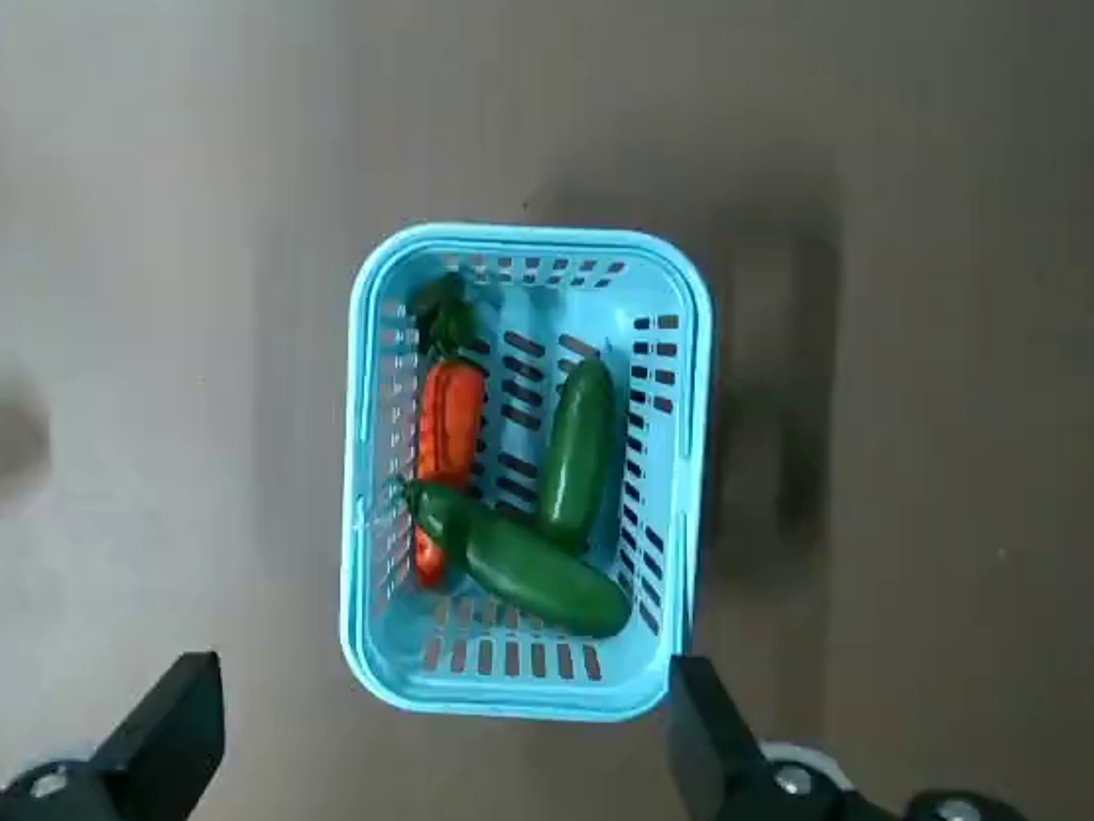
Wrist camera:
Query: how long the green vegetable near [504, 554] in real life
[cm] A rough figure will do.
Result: 17
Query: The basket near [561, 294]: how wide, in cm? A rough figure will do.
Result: 20
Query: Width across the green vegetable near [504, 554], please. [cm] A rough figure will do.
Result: 5
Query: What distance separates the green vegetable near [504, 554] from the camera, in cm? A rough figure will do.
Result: 51
